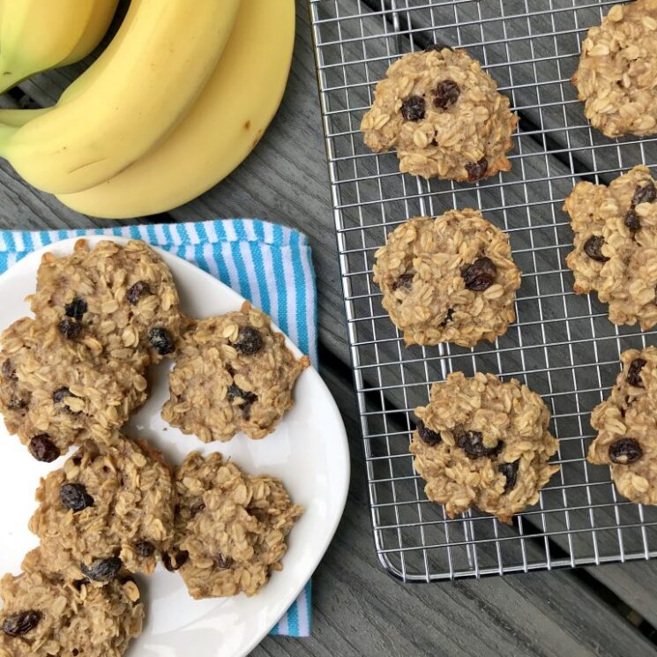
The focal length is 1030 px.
Estimate how far from the lens the raisin near (474,443) is.
42.9 cm
Estimate how far from the lens the cookie on cooling rack near (442,116) is.
43.8 cm
Estimate how far from the lens the spot at pixel (511,498) is.
43.2 cm
Estimate how far from the lens the spot at pixel (444,493) is.
43.7 cm
